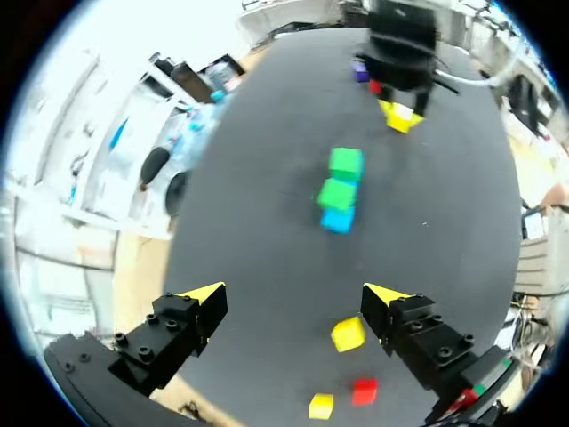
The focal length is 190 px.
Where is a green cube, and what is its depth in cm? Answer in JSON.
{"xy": [336, 195], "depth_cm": 19.7}
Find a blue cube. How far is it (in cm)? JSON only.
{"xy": [336, 221], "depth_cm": 22.0}
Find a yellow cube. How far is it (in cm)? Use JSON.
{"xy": [348, 335], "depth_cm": 18.3}
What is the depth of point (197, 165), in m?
0.38
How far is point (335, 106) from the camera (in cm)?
29.3
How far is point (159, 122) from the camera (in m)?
1.00
